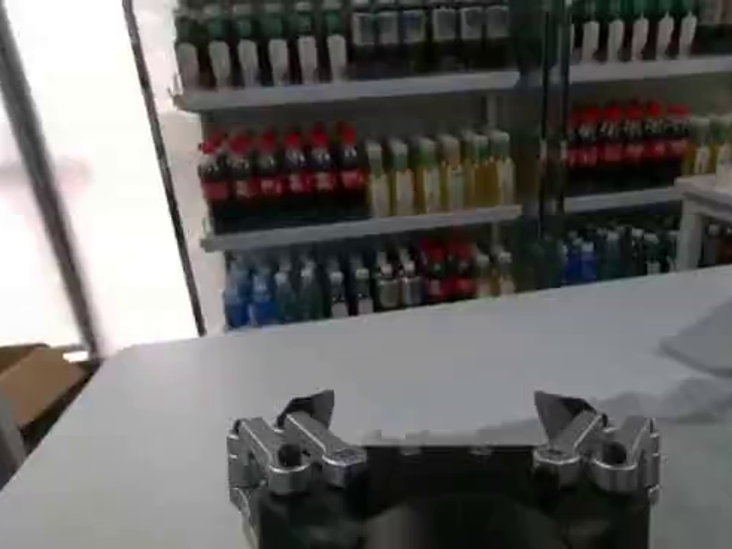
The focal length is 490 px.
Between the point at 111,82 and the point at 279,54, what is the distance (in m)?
0.873

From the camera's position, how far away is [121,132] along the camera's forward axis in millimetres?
1849

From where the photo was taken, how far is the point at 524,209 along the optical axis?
137.9 centimetres

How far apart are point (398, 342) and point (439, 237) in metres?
1.037

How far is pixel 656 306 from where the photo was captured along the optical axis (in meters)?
0.569

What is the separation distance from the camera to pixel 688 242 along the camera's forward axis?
4.155ft

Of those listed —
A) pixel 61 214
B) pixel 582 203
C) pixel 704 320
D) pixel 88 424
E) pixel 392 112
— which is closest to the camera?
pixel 88 424

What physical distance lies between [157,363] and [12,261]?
5.964 feet

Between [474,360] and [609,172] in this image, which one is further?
[609,172]

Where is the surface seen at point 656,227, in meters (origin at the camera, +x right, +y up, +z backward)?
(0.942, 0.153, -1.517)

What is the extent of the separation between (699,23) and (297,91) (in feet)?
3.744

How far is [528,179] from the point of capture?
1338 mm

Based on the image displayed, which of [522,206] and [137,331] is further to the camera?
[137,331]

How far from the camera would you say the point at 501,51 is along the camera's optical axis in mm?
1322

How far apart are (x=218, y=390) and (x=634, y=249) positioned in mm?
1368

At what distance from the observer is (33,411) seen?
5.641 feet

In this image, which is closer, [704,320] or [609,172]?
[704,320]

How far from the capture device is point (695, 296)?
1.933 feet

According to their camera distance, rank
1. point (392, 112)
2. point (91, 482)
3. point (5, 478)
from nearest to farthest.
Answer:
point (91, 482)
point (5, 478)
point (392, 112)

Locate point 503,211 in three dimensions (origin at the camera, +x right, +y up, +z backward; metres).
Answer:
(0.389, 0.179, -1.366)

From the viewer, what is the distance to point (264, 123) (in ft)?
5.191

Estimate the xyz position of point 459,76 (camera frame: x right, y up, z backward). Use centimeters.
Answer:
(24.5, 51.1, -126.0)

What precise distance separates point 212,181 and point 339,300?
1.523ft
